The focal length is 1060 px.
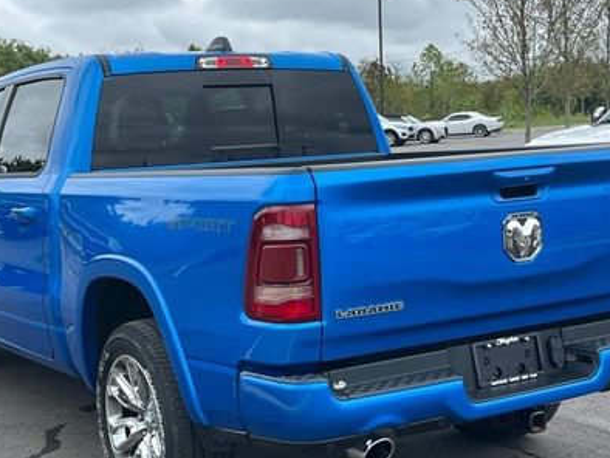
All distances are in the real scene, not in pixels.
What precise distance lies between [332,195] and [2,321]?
2867 mm

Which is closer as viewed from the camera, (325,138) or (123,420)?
(123,420)

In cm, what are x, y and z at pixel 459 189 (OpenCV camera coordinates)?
(56, -14, 381)

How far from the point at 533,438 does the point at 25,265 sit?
2.75 meters

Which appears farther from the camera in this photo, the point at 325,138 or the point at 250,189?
the point at 325,138

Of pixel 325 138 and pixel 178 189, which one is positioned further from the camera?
pixel 325 138

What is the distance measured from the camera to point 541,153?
13.4ft

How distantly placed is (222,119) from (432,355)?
217 centimetres

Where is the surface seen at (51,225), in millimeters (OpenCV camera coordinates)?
(-1191, -18, 4964)

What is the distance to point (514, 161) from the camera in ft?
12.9

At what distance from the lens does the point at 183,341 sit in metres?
3.98

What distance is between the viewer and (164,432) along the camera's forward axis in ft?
13.6

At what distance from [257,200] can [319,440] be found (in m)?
0.85

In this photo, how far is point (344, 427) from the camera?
3581 mm

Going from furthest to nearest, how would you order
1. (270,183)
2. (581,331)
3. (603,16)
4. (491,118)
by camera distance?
(491,118) > (603,16) > (581,331) > (270,183)

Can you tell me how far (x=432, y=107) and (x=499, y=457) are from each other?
66.1 metres

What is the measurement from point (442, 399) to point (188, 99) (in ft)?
7.87

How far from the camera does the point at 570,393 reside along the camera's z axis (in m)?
4.04

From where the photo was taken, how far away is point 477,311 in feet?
12.8

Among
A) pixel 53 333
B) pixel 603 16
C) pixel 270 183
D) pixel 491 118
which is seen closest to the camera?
pixel 270 183

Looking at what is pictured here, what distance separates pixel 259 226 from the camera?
358 cm

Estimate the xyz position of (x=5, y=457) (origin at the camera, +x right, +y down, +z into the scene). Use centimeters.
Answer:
(-155, 118, 541)

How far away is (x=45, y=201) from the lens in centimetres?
504
